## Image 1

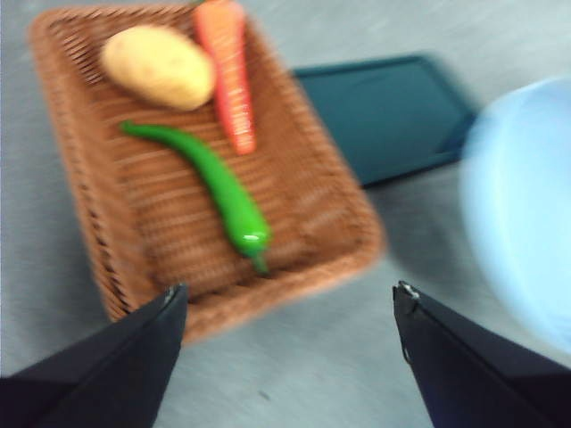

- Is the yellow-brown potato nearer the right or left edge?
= left
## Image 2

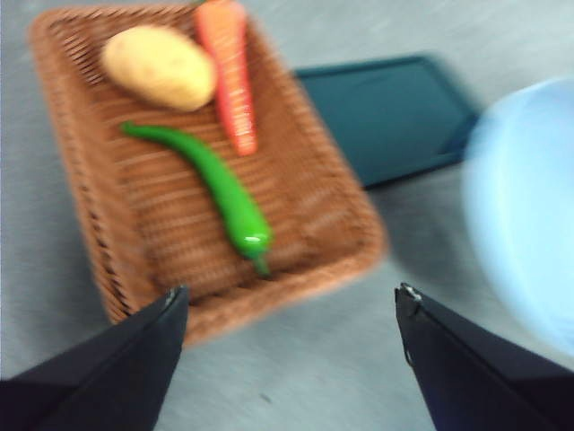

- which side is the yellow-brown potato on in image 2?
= left
